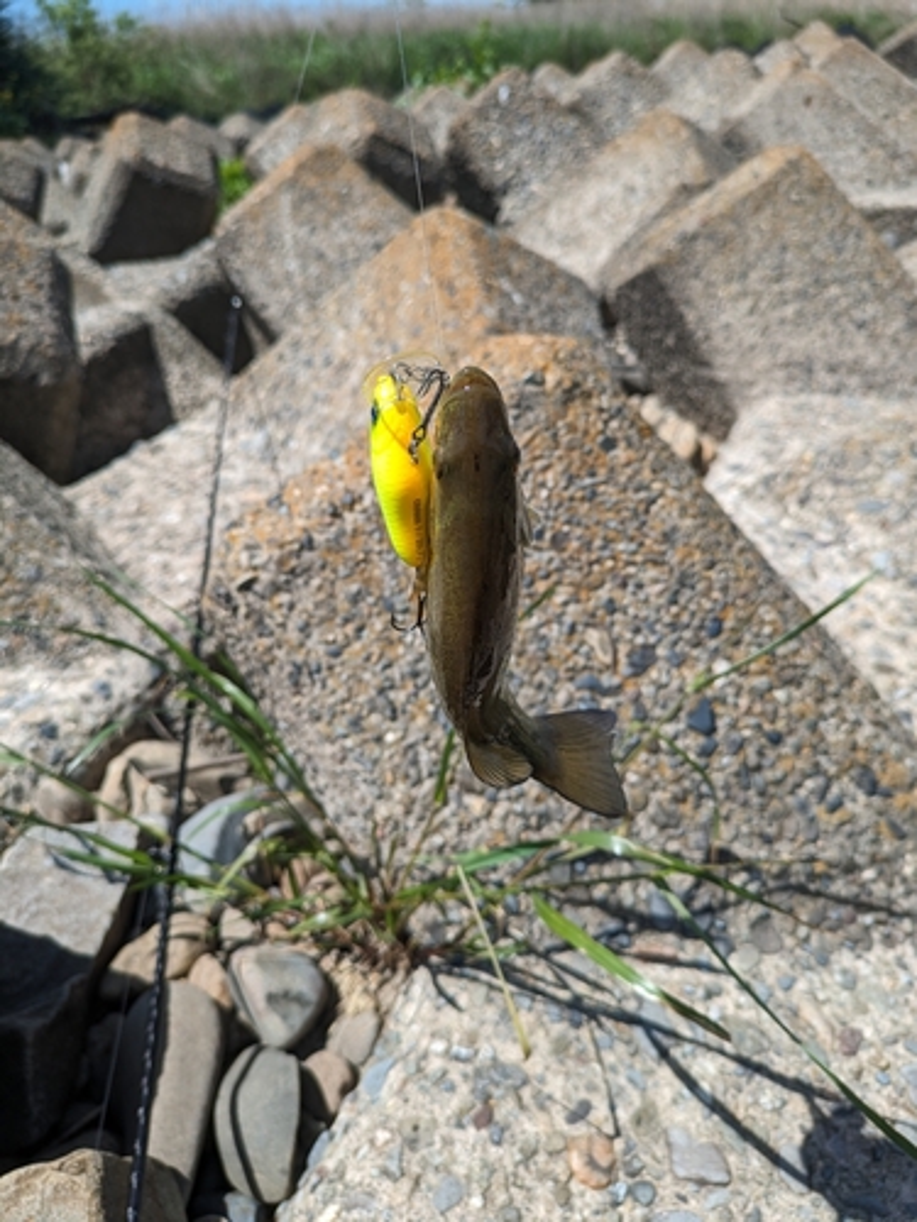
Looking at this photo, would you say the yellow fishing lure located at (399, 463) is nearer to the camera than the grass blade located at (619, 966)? Yes
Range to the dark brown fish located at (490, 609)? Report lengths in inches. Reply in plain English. Along the camera's viewing axis, the dark brown fish located at (490, 609) is 16.2in out.
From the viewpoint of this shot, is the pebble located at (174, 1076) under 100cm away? Yes
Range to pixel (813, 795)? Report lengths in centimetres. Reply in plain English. The range from the camera to pixel (813, 795) is 85.3cm.
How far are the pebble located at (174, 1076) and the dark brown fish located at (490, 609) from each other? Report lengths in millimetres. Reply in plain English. From the pebble located at (174, 1076) to the dark brown fish located at (490, 609) it is 460mm.
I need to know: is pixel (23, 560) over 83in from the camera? No
